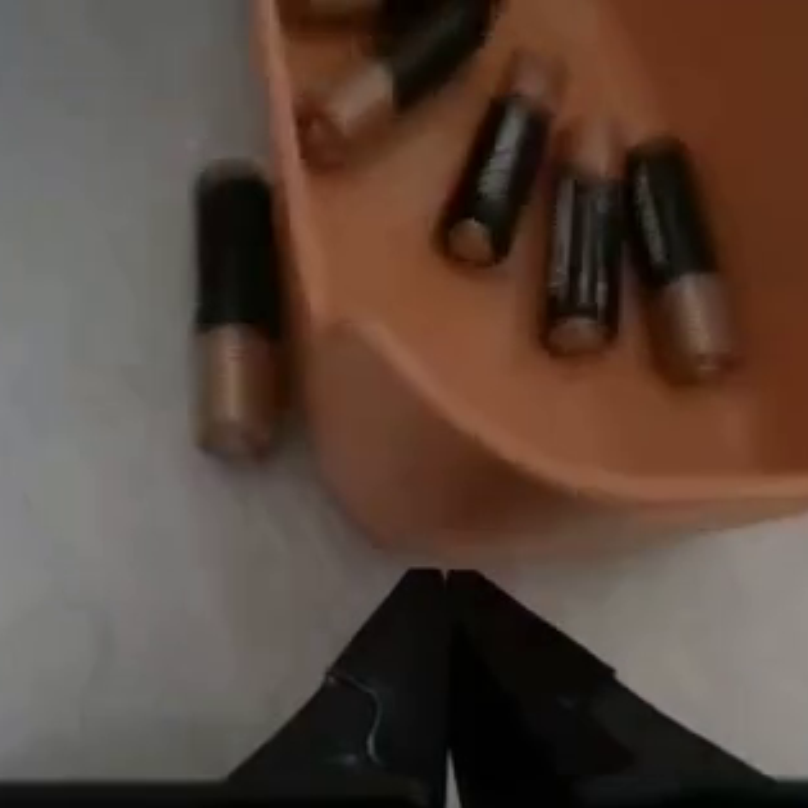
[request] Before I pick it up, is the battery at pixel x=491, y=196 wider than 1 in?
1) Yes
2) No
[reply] 2)
